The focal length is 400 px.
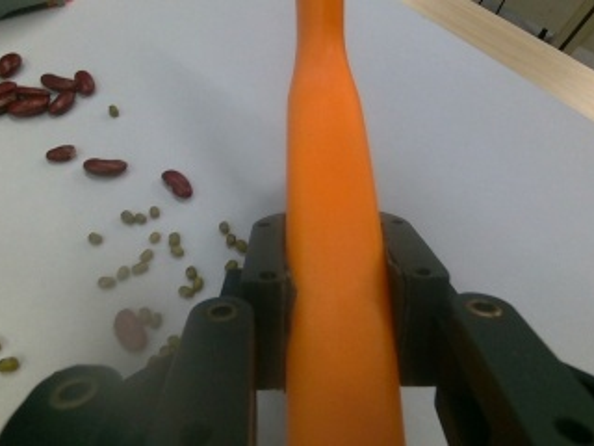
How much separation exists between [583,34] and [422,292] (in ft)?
4.62

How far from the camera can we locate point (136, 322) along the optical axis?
138 millimetres

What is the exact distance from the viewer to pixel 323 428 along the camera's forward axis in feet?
0.23

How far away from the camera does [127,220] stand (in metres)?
0.16

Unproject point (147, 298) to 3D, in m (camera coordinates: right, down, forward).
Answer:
(-0.054, 0.027, 0.144)

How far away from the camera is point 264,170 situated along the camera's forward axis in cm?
18.4

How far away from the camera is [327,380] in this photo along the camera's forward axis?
7.2 centimetres

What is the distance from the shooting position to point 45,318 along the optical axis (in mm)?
134

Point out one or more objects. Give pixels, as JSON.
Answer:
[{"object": "orange handle", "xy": [329, 186]}]

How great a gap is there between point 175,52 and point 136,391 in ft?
0.66

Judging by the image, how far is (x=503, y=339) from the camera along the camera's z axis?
0.202 ft

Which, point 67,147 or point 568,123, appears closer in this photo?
point 67,147

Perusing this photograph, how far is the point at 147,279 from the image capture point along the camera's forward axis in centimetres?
14.8

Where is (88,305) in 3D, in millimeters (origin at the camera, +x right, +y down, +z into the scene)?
(-73, 29, 139)

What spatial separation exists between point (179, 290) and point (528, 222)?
0.16 metres

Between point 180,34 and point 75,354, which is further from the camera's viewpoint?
point 180,34

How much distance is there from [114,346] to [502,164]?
20.0cm

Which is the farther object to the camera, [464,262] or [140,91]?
[140,91]
